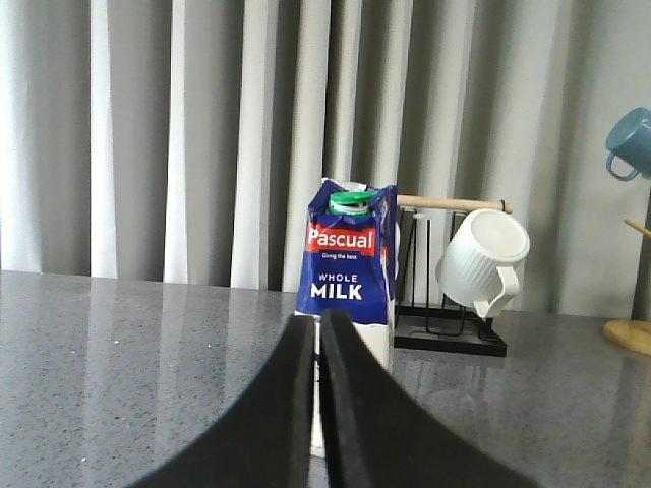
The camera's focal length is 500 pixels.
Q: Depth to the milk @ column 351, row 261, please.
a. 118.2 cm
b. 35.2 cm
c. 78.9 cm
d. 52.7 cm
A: b
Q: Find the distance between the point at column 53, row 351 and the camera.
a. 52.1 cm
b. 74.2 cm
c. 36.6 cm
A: a
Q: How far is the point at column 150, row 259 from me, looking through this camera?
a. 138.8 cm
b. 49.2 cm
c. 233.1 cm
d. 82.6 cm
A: d
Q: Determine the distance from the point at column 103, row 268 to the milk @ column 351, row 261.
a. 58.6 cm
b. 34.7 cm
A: a
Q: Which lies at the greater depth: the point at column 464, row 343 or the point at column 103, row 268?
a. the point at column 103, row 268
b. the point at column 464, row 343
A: a
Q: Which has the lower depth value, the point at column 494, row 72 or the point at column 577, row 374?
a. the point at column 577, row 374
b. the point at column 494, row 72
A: a
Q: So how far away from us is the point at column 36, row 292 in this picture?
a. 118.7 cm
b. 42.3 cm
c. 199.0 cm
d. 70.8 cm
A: d
